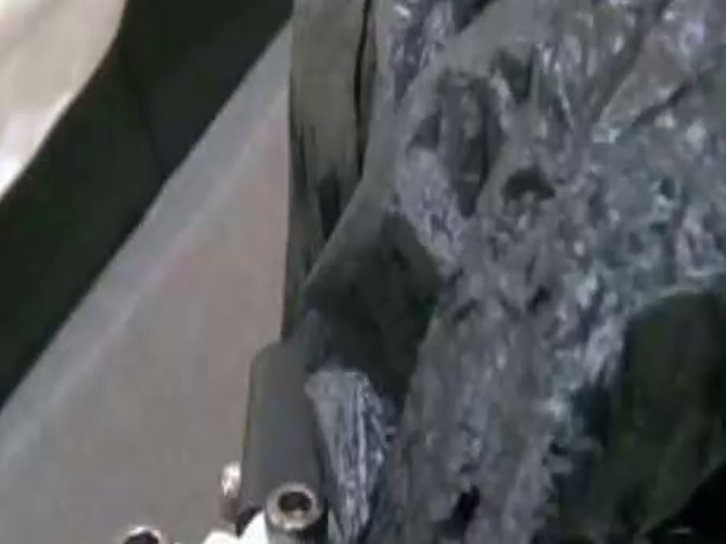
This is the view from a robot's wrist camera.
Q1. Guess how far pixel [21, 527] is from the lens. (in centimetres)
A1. Roughly 40.4 centimetres from the viewpoint.

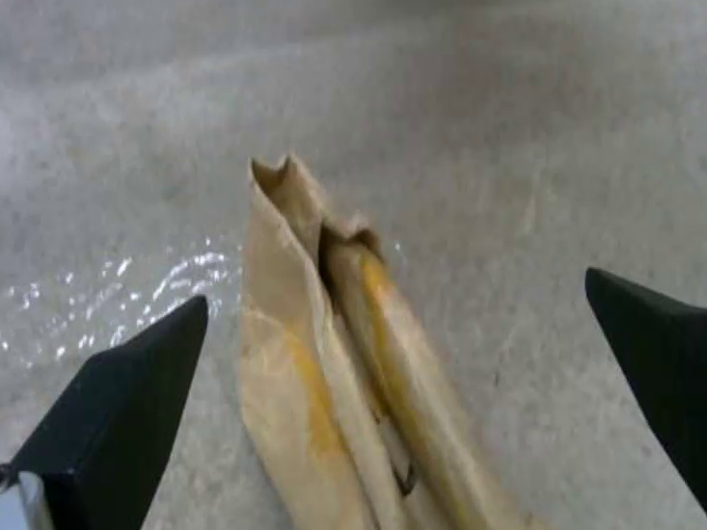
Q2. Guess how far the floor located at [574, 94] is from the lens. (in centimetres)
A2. Roughly 31.4 centimetres from the viewpoint.

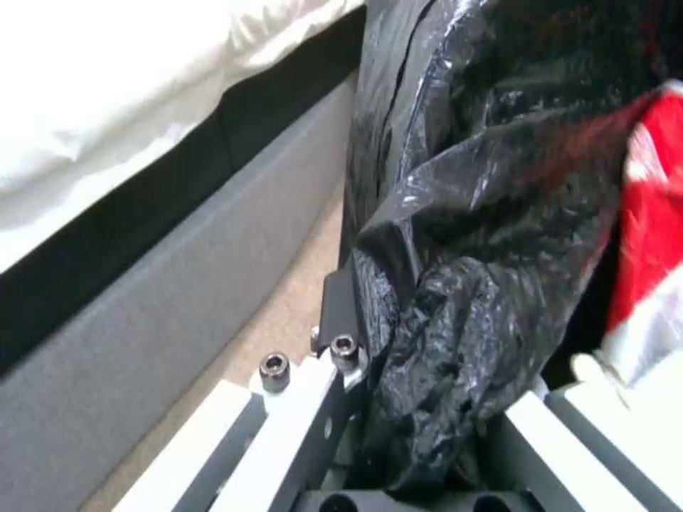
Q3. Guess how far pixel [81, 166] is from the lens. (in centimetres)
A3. Roughly 34.0 centimetres from the viewpoint.

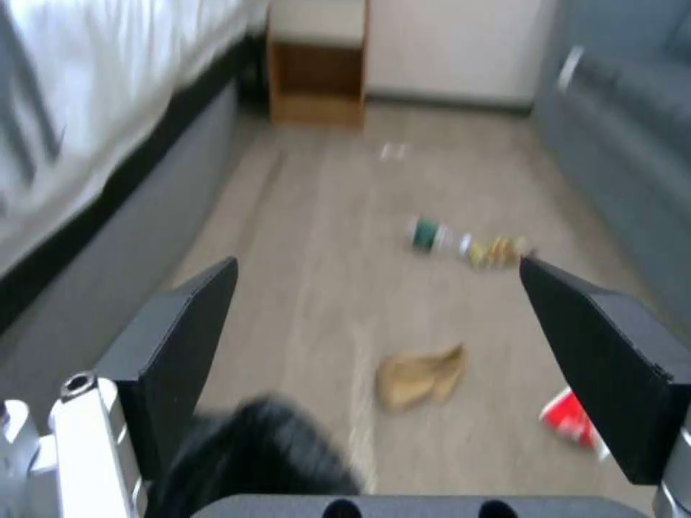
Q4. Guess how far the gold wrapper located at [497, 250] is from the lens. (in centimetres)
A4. Roughly 98.1 centimetres from the viewpoint.

